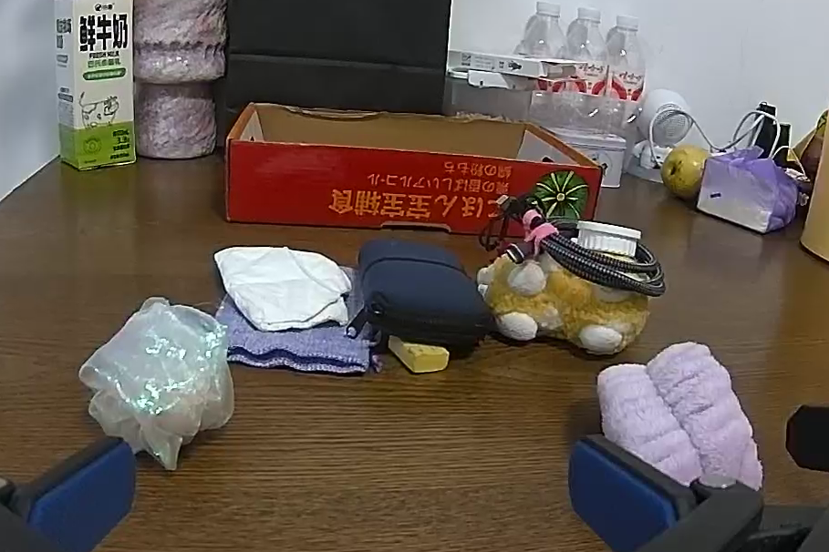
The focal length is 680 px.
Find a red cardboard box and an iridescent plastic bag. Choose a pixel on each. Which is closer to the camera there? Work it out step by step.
Red cardboard box: pixel (303, 167), depth ≈ 55.3 cm
Iridescent plastic bag: pixel (156, 381), depth ≈ 25.1 cm
Depths: 25.1 < 55.3
Closer: iridescent plastic bag
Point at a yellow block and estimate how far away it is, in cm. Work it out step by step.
Pixel: (419, 360)
Edges: (390, 351), (447, 364)
Apparent span = √((447 - 390)² + (364 - 351)²) = 58 px
Real span ≈ 3.1 cm
Distance from the camera = focal length × real span / apparent span = 680 × 3.1 / 58 = 36.3 cm
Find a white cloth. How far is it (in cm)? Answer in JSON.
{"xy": [277, 286], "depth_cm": 41.2}
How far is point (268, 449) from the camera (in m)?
0.290
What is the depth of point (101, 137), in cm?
71.5
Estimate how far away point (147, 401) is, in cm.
24.5
